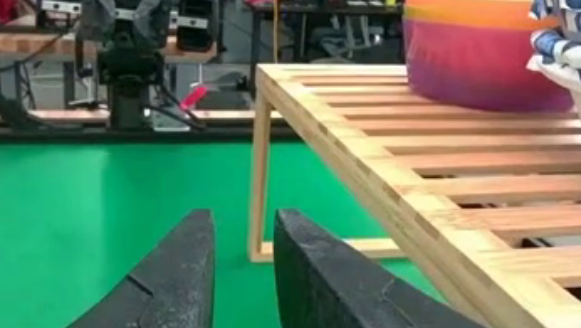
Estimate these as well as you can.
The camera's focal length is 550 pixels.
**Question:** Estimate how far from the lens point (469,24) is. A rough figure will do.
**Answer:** 31 cm.

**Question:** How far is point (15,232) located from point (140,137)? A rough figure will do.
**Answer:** 28 cm.

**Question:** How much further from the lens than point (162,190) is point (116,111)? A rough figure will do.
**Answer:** 14 cm.

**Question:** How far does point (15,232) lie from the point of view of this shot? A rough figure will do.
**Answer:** 47 cm.

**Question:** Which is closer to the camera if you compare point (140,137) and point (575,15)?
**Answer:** Point (575,15).

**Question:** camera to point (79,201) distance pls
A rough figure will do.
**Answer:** 54 cm.

